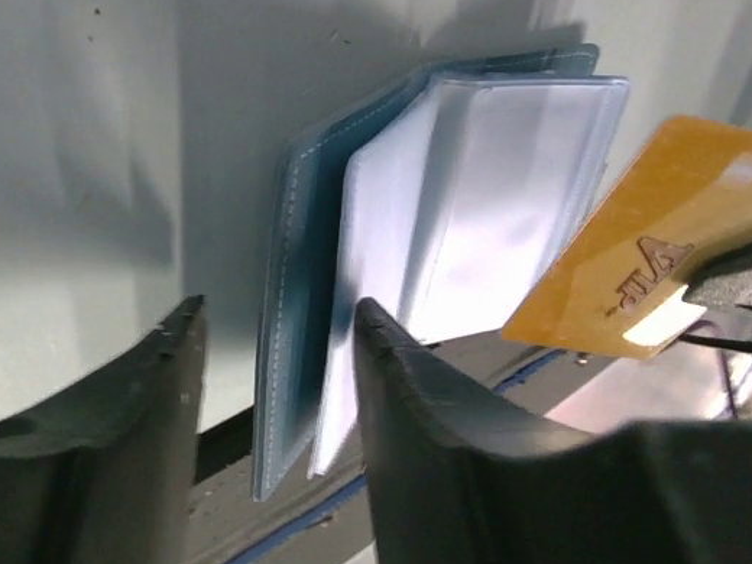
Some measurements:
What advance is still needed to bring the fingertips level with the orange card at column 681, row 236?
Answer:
Around 21 millimetres forward.
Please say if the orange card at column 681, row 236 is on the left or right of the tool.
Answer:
For the orange card at column 681, row 236, it's right.
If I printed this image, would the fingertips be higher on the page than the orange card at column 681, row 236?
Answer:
No.
